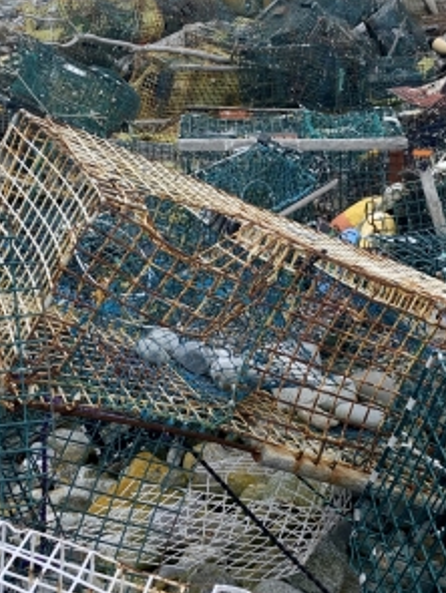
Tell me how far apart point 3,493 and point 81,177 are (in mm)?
726

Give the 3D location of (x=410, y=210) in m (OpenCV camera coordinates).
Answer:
(0.69, -0.32, 3.90)

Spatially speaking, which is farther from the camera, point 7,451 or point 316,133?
point 316,133

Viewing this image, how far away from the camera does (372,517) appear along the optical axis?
2.41 meters

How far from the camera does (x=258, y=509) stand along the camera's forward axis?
9.23 ft

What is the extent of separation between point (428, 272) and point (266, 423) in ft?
2.82

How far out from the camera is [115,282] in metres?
2.54

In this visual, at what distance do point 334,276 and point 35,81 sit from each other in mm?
3898

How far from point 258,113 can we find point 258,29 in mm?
2516

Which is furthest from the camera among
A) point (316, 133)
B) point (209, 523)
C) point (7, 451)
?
point (316, 133)

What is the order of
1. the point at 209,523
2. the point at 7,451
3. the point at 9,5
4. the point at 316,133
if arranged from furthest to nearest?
the point at 9,5
the point at 316,133
the point at 209,523
the point at 7,451

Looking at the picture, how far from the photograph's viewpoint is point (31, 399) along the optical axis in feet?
7.61

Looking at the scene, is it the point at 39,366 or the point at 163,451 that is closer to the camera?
the point at 39,366

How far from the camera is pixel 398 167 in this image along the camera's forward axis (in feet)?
15.0

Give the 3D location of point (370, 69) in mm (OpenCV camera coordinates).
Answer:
(951, -1461, 6898)

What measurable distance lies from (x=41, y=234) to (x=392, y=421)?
0.94 meters

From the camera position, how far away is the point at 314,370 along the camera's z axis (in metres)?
2.57

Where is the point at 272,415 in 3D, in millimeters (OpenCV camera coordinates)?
(115, 276, 2510)

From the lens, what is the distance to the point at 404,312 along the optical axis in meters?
2.48

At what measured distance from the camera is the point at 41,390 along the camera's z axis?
94.4 inches

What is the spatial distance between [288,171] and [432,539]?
2385mm

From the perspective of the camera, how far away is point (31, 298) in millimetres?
2483
